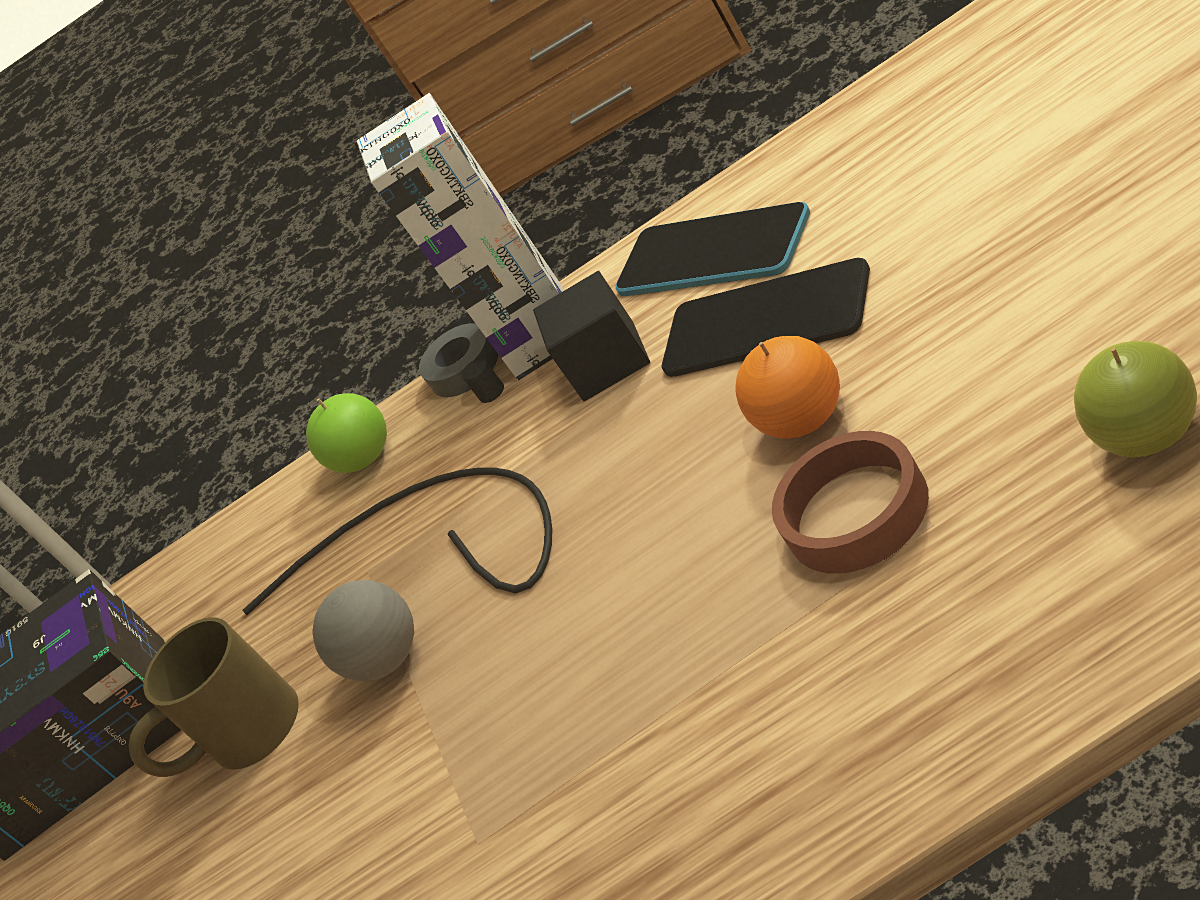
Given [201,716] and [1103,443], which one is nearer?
[1103,443]

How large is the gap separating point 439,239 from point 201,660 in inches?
13.30

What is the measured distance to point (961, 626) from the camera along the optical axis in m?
0.958

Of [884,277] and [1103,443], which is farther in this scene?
[884,277]

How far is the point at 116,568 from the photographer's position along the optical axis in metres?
3.046

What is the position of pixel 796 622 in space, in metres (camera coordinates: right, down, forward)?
(0.115, 0.101, 1.020)

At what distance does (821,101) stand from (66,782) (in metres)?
2.052

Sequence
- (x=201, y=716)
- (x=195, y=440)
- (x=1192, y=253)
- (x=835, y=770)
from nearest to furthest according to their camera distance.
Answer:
(x=835, y=770) → (x=1192, y=253) → (x=201, y=716) → (x=195, y=440)

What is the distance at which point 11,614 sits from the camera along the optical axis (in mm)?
3115

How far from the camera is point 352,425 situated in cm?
131.4

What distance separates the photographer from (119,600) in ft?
4.229

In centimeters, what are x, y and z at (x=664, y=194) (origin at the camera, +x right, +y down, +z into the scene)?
(11.1, -43.8, 299.5)

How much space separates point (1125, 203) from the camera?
1.127 metres

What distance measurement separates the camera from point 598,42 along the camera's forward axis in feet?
10.187

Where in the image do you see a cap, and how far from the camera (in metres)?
(482, 380), 1.315 metres

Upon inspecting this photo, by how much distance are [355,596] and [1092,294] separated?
0.505 m

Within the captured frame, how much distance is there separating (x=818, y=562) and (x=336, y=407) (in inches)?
17.73

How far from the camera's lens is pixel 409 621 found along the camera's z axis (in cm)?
115.0
